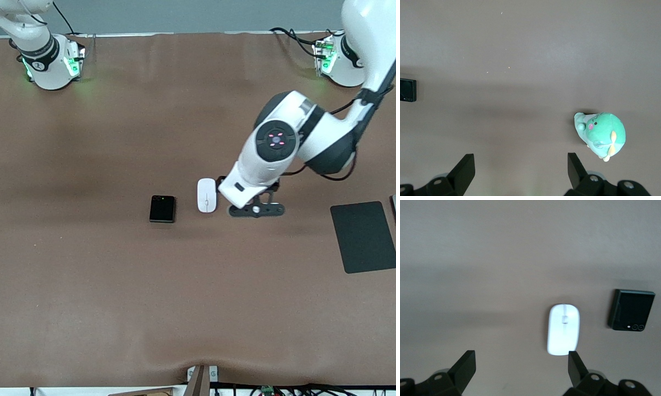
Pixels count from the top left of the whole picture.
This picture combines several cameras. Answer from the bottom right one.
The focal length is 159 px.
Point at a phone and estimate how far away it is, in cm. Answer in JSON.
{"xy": [631, 315], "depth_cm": 30.8}
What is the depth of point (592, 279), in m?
0.298
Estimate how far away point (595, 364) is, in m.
0.348
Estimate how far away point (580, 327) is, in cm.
32.3
